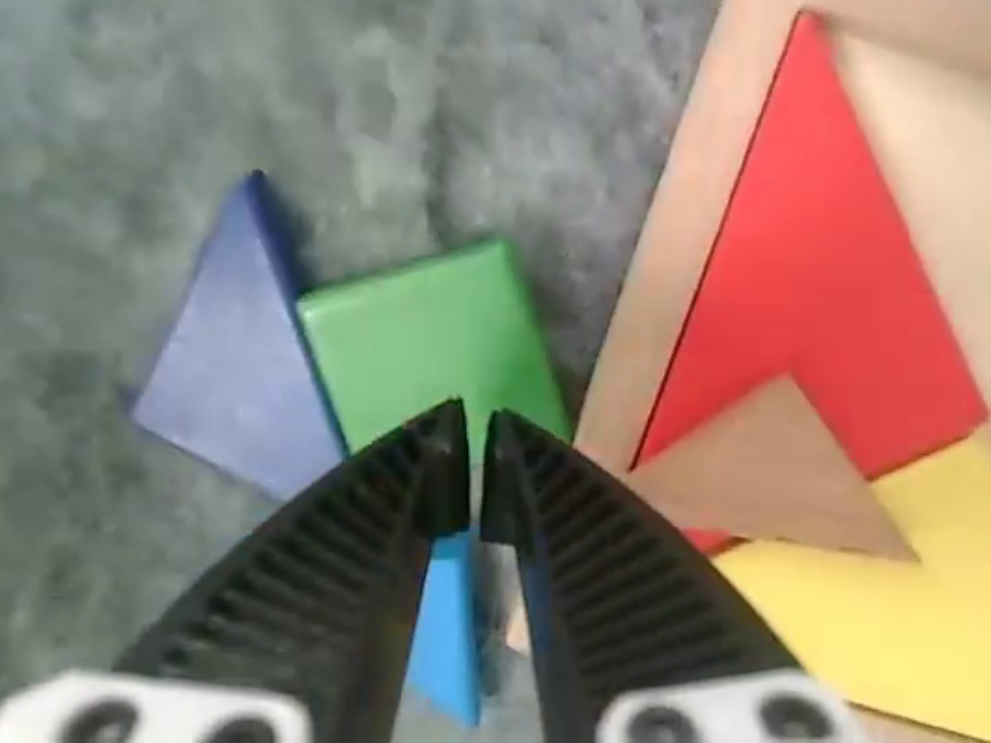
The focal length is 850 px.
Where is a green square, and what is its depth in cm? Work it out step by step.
Location: (418, 340)
Endpoints: (326, 398), (541, 334)
Size in the image = sqrt((541 - 326)^2 + (398 - 334)^2) = 224 px
True size: about 3.7 cm
Distance = focal length * true size / size in the image = 850 * 3.7 / 224 = 14.0 cm
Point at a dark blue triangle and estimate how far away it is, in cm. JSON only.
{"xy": [232, 353], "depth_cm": 13.9}
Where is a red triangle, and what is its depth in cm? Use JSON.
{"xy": [820, 297], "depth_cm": 13.0}
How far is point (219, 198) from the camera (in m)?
0.144
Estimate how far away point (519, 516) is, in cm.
10.8
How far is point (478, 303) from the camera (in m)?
0.133
